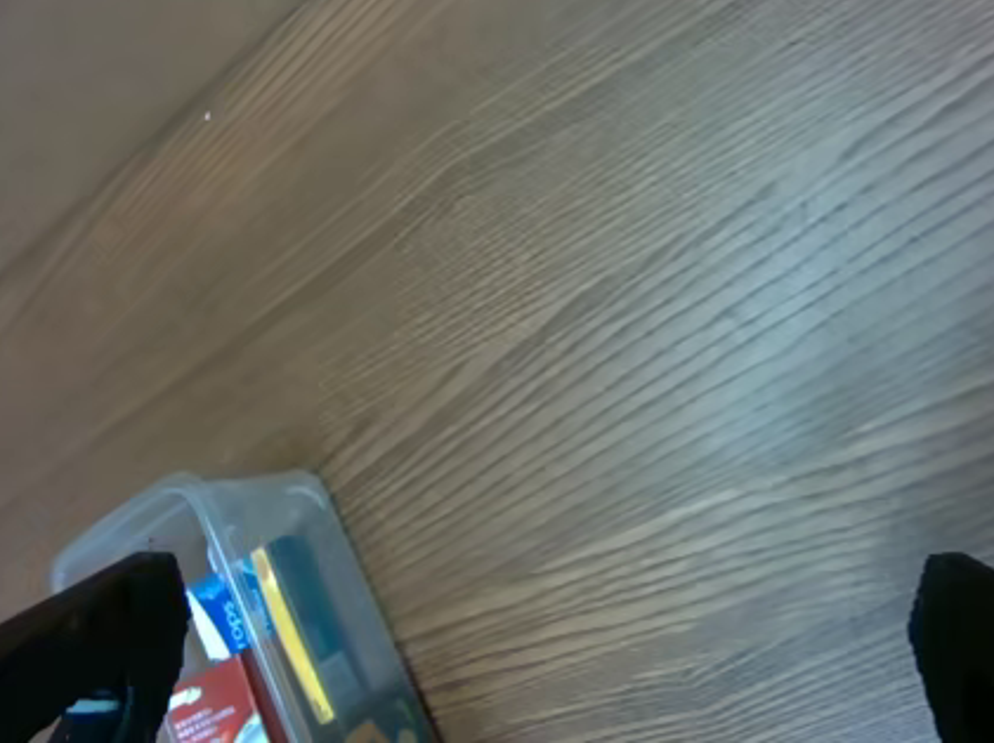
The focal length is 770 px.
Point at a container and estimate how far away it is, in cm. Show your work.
Location: (253, 527)
Edge pixels: (130, 500), (410, 679)
Apparent size = sqrt((410 - 130)**2 + (679 - 500)**2) = 332 px
Real size ~ 18.8 cm
Depth = focal length * real size / apparent size = 770 * 18.8 / 332 = 43.6 cm
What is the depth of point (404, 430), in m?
0.448
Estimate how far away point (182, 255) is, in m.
0.527
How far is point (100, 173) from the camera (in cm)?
55.4
